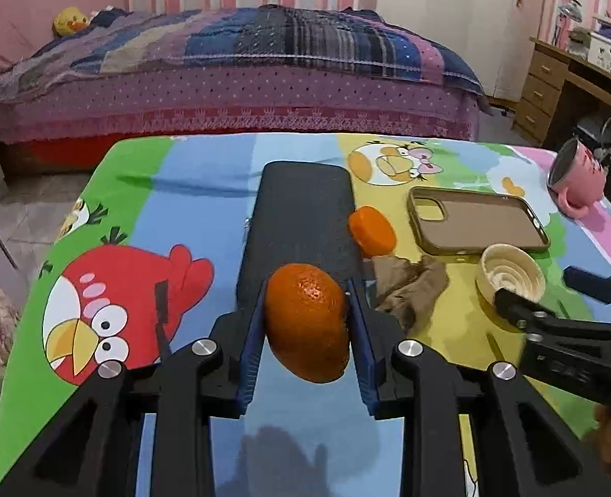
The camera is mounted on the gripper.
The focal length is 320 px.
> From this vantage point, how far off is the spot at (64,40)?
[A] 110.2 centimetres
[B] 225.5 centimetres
A
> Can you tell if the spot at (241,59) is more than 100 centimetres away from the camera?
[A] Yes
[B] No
B
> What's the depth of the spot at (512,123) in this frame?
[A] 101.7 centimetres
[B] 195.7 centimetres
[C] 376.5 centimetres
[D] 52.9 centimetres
B
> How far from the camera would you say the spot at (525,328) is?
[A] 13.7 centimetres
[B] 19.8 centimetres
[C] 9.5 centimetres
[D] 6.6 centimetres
A
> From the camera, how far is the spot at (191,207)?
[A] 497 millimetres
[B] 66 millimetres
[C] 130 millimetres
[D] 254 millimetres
D
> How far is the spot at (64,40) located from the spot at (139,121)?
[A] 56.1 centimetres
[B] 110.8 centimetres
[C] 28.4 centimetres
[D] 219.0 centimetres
B
